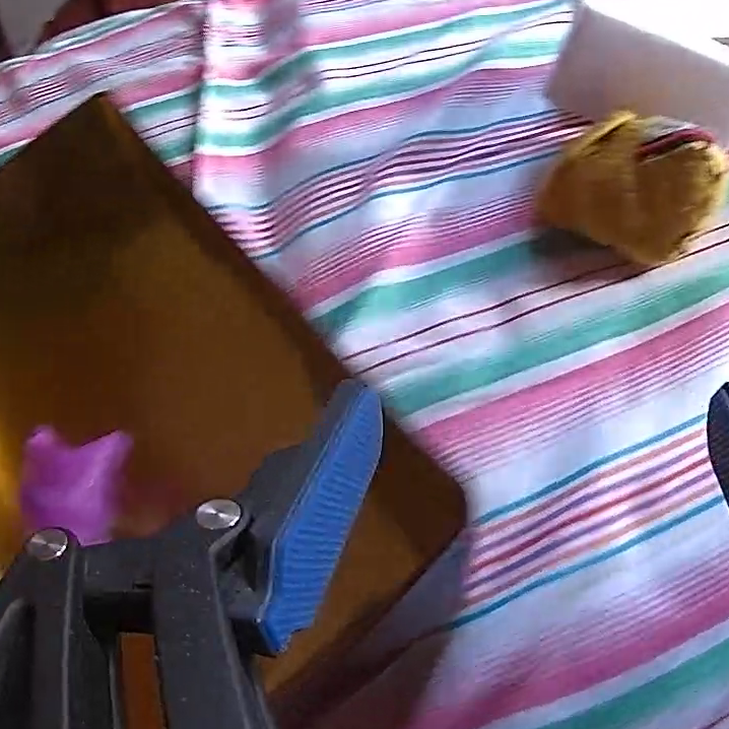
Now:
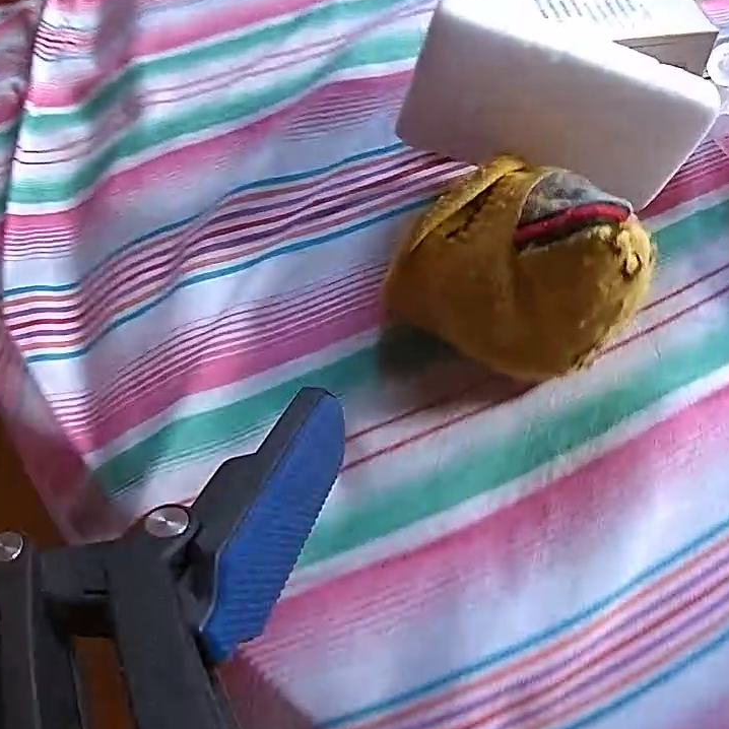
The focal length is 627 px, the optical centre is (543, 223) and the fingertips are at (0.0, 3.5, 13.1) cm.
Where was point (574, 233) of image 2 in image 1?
[678, 146]
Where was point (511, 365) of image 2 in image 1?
[632, 245]
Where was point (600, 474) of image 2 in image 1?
[696, 329]
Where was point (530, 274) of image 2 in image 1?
[649, 174]
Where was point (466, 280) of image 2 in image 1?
[604, 181]
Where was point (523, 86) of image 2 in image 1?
[639, 61]
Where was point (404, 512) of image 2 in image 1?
[551, 351]
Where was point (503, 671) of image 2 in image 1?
[627, 464]
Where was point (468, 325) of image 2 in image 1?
[601, 217]
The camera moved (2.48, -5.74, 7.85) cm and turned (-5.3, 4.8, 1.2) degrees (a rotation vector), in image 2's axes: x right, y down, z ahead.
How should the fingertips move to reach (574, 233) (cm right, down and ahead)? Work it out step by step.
Same point in image 1: (678, 146)
Lens distortion: small
Without the rotation = (678, 146) rotated by (5.3, -4.8, -1.2) degrees = (623, 86)
Parallax in y = 86 - 233 = -147 px
Pixels from centre = 86 - 223 = -137 px
Depth = (focal length * move down - pixels from centre * move ahead) / parallax = (627 * (-5.74) - (-137) * 7.85) / (-147) = (-3598.98 - (-1075.45)) / (-147) = -2523.53 / (-147) = 17.2 cm
Right of the camera = (x - centre x) * depth / focal length = (574 - 543) * 17.2 / 627 = 0.9 cm
Down from the camera = (y - centre y) * depth / focal length = (233 - 223) * 17.2 / 627 = 0.3 cm
From the fingertips = (right, down, depth) - fingertips = (0.9, 0.3, 17.2) - (0.0, 3.5, 13.1) = (0.9, -3.2, 4.1) cm
Is that point where the fingertips would close? no
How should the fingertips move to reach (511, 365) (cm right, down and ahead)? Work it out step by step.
Same point in image 1: (632, 245)
Lens distortion: small
Without the rotation = (632, 245) rotated by (5.3, -4.8, -1.2) degrees = (579, 186)
Parallax in y = 186 - 365 = -179 px
Pixels from centre = 186 - 223 = -37 px
Depth = (focal length * move down - pixels from centre * move ahead) / parallax = (627 * (-5.74) - (-37) * 7.85) / (-179) = (-3598.98 - (-290.45)) / (-179) = -3308.53 / (-179) = 18.5 cm
Right of the camera = (x - centre x) * depth / focal length = (511 - 543) * 18.5 / 627 = -0.9 cm
Down from the camera = (y - centre y) * depth / focal length = (365 - 223) * 18.5 / 627 = 4.2 cm
From the fingertips = (right, down, depth) - fingertips = (-0.9, 4.2, 18.5) - (0.0, 3.5, 13.1) = (-0.9, 0.7, 5.4) cm
Is that point where the fingertips would close? no
